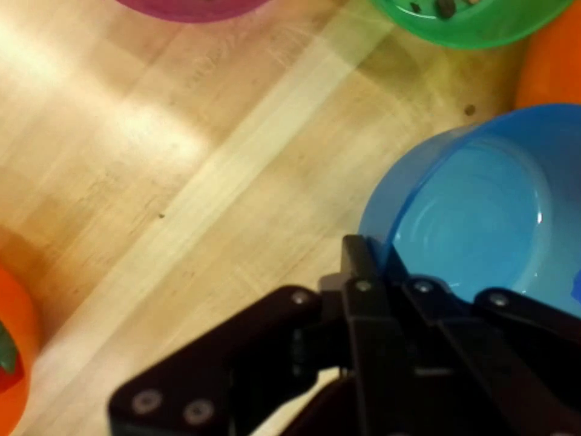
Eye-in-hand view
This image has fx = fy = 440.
Input: Depth of point (372, 141) from the viewer in mm? Answer in JSON.
Output: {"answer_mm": 255}
Input: Estimate how far from the lens point (215, 47) is. Answer in mm. Answer in JSON.
Output: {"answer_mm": 228}
Input: Order point (451, 228) and point (471, 69) by distance to the camera: which is closest? Answer in JSON.
Output: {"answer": "point (451, 228)"}
